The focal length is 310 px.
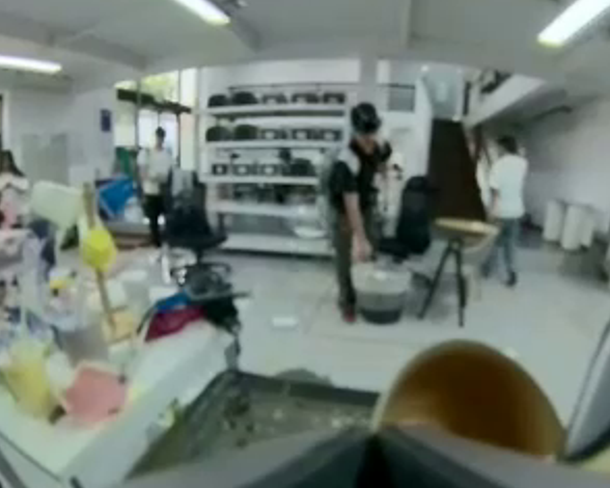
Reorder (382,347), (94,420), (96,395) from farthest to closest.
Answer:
(382,347) > (96,395) > (94,420)

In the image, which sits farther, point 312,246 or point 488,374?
point 312,246

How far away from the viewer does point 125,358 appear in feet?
1.831

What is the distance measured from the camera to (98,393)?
1.485 ft

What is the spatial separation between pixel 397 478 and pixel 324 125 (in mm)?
3759

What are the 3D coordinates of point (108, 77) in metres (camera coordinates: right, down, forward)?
(-3.227, -2.671, 4.555)

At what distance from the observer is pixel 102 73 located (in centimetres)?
440.6

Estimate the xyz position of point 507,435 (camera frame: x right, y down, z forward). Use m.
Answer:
(0.099, 0.097, 0.118)

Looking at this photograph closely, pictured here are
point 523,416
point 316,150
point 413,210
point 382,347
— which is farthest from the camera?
point 316,150

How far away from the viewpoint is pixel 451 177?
3975 millimetres

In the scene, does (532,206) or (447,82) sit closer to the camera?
(447,82)

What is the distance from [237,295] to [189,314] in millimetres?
117

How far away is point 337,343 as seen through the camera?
1.993m

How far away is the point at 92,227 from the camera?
0.622 metres

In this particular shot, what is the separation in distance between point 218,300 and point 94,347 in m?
0.278

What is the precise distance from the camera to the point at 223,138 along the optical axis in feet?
12.884

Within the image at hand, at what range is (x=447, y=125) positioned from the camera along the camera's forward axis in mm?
3991

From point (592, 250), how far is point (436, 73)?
329.8 cm

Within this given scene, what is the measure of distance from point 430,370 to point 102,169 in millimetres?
6312

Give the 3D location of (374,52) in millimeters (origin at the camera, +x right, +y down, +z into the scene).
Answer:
(774, -2385, 3514)

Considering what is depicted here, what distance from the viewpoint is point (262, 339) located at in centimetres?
207.0

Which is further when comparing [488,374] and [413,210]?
[413,210]

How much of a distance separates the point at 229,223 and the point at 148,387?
12.629 feet
